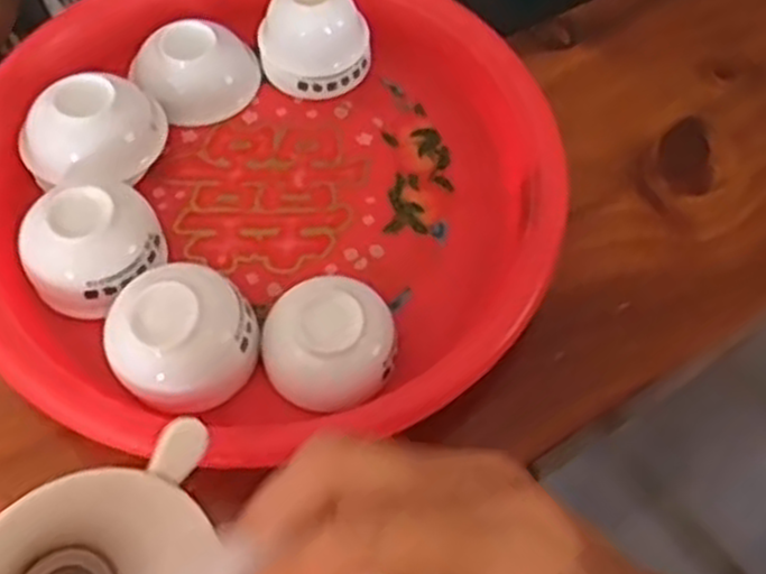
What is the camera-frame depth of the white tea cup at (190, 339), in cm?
32.8
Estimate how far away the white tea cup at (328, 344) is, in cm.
33.9
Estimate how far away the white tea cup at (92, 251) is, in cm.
35.2
